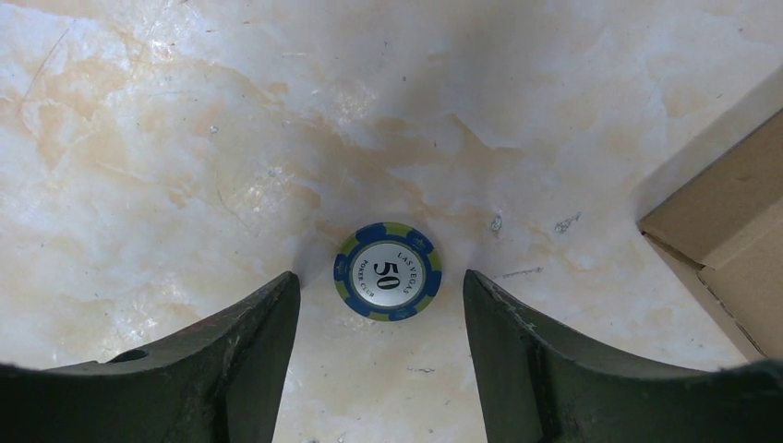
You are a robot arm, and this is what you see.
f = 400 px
- Need the left-right offset of the poker chip @ 388,271 wrt the fingertips.
- right: 3 mm
